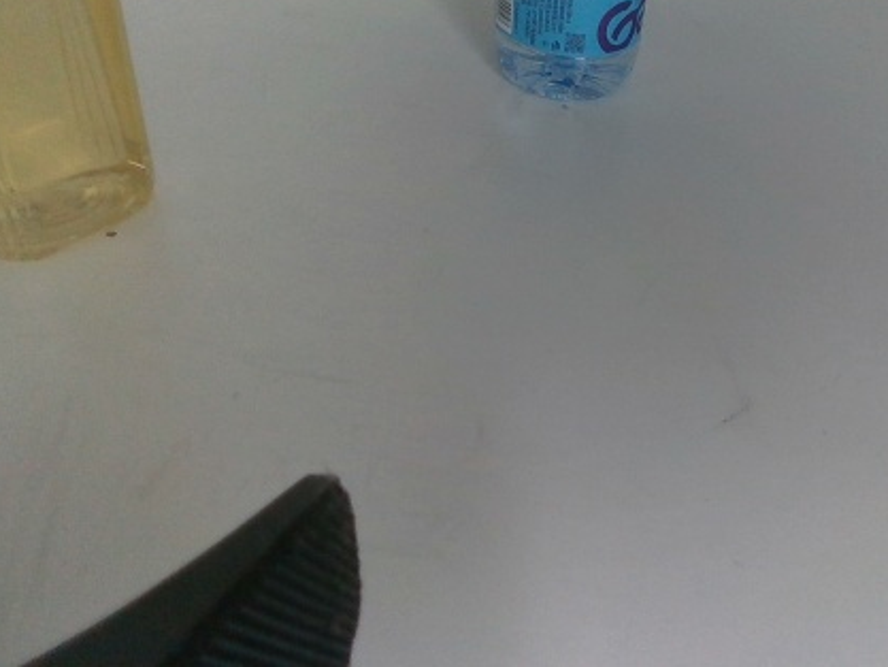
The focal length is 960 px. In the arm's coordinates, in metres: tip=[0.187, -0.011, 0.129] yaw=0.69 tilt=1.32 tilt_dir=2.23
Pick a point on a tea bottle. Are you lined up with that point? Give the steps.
Tea bottle: at (15, 92)
Where the gripper would land, going straight down: below the picture
Gap right in the picture ≈ -0.175 m
Gap up in the picture ≈ 0.185 m
Picture right, in the arm's axes = (cos(yaw), sin(yaw)) = (cos(0.69), sin(0.69)) = (0.771, 0.637)
Picture up, in the arm's axes = (-sin(yaw), cos(yaw)) = (-0.637, 0.771)
Move = gap right * picture right + gap up * picture up = -0.175 * (0.771, 0.637) + 0.185 * (-0.637, 0.771) = (-0.253, 0.031) m
Target = tip + move = (0.187, -0.011) + (-0.253, 0.031) = (-0.066, 0.020) m
Distance to move = sqrt((-0.253)^2 + 0.031^2) = 0.255 m
Lined up (within 0.02 m)? 0.255 >= 0.02, so no
